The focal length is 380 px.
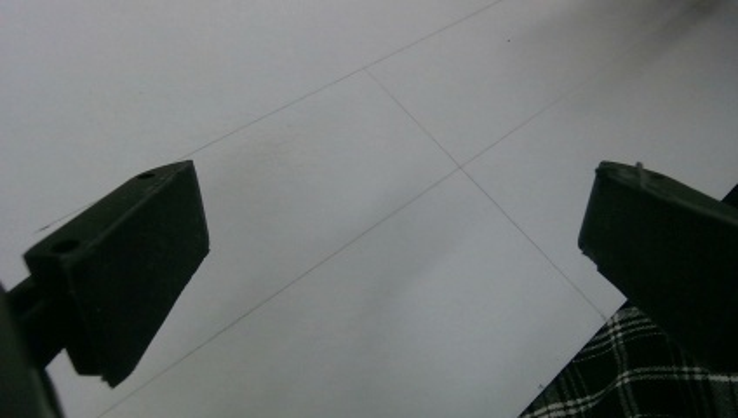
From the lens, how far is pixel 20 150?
19.9 centimetres

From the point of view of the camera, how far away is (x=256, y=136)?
0.216m

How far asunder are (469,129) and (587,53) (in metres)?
0.124

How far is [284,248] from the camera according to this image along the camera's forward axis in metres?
0.189

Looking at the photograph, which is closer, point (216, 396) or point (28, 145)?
point (216, 396)

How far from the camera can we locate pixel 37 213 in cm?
18.5

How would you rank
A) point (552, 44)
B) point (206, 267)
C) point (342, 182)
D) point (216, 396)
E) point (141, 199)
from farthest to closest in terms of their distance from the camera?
point (552, 44) > point (342, 182) > point (206, 267) > point (216, 396) > point (141, 199)

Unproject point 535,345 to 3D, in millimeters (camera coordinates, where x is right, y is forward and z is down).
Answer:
(79, 179, 65)

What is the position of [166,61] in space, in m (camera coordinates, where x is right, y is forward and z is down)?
(-0.127, 0.235, -0.092)

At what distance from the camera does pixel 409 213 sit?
20.4cm

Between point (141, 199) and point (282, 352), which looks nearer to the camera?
point (141, 199)

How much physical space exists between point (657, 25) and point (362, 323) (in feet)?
1.068

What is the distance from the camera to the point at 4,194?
187mm

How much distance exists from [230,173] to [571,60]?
245 mm

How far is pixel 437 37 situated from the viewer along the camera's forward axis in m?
0.267

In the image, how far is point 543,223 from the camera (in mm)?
209

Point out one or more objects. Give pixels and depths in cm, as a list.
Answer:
- plaid sleeve (636, 373): 17.6 cm
